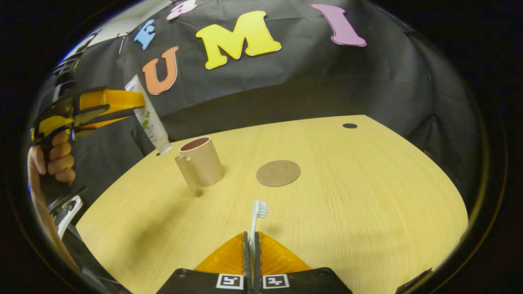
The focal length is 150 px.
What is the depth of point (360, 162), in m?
0.27
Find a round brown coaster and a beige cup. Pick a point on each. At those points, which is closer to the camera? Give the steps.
Round brown coaster: pixel (279, 172), depth ≈ 31.2 cm
Beige cup: pixel (198, 151), depth ≈ 27.7 cm
Comparison: 27.7 < 31.2
Closer to the camera: beige cup
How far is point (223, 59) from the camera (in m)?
0.54
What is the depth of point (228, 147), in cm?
50.5
